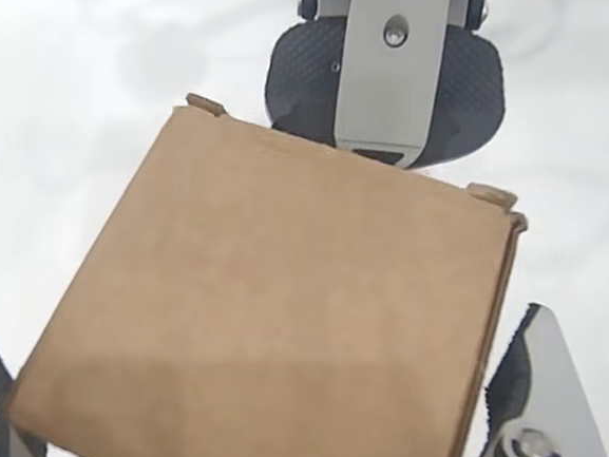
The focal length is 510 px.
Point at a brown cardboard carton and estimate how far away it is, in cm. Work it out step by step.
Pixel: (269, 340)
Edge pixels: (75, 277), (475, 401)
Span in the image = √((475 − 75)² + (401 − 277)²) = 419 px
Actual span ≈ 8.2 cm
Distance from the camera = focal length × actual span ÷ span in the image = 510 × 8.2 ÷ 419 = 10.0 cm
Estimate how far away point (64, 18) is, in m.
0.249
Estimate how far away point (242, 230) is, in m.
0.105
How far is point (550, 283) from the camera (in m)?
0.188
